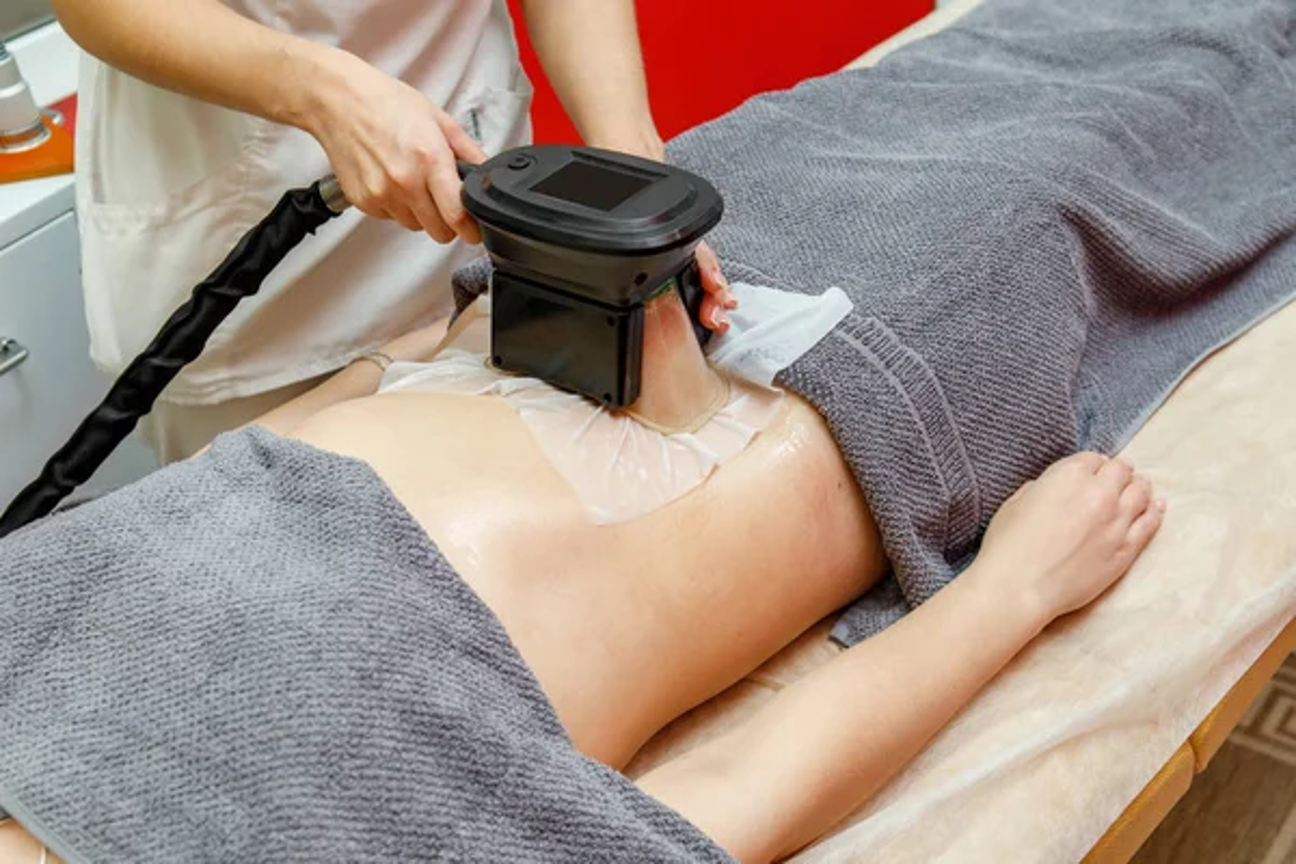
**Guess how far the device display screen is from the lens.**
~1.36 metres

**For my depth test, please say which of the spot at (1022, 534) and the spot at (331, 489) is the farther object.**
the spot at (1022, 534)

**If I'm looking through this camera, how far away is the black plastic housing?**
~1.33 metres

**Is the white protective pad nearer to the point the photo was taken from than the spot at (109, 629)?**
nope

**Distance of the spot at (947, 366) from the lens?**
~1.53 metres

